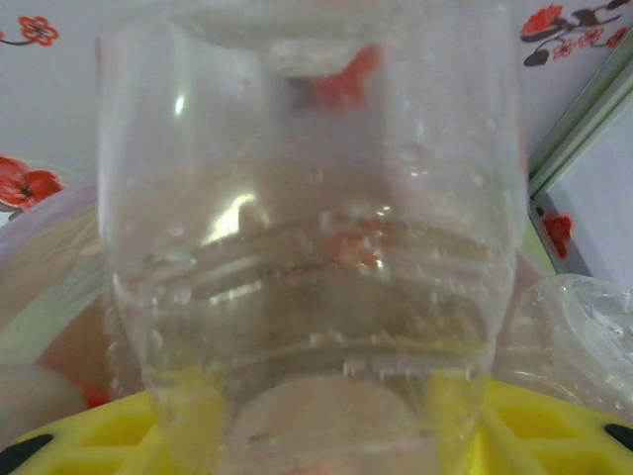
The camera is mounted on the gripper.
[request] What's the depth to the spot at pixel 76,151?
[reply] 0.349 meters
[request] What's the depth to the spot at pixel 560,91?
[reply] 0.399 meters
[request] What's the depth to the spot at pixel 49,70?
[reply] 0.279 meters
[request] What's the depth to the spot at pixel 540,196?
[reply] 0.533 meters
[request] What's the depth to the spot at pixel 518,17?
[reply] 0.313 meters
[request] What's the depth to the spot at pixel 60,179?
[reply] 0.375 meters
